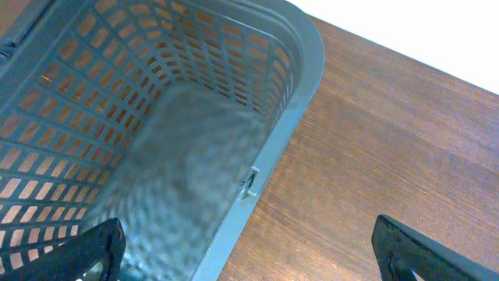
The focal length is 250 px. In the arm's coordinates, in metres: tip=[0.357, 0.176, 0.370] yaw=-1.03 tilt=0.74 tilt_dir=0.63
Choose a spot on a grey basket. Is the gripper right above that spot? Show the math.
Grey basket: pixel (203, 67)
Spot straight below the gripper: (266, 217)
Offset right in the image ≈ -0.099 m
Offset up in the image ≈ 0.237 m
Image right, in the arm's axes = (cos(yaw), sin(yaw)) = (cos(-1.03), sin(-1.03)) = (0.515, -0.857)
Image up, in the arm's axes = (-sin(yaw), cos(yaw)) = (0.857, 0.515)
Move = offset right · image right + offset up · image up = -0.099 · (0.515, -0.857) + 0.237 · (0.857, 0.515) = (0.152, 0.207) m
Target = tip + move = (0.357, 0.176) + (0.152, 0.207) = (0.509, 0.383) m
Length of the move = √(0.152² + 0.207²) = 0.257 m
Lined up (within 0.02 m)? 0.257 ≥ 0.02, so no
